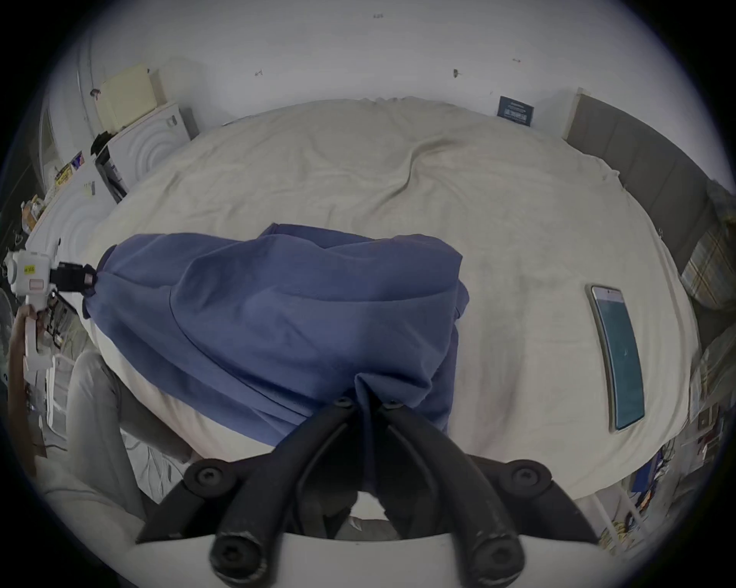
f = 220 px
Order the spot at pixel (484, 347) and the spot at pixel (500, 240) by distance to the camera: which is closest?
spot at pixel (484, 347)
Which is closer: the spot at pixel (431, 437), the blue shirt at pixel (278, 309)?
spot at pixel (431, 437)
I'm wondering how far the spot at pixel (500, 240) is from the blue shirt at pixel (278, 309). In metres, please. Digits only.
0.218
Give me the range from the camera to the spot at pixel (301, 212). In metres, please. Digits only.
0.231
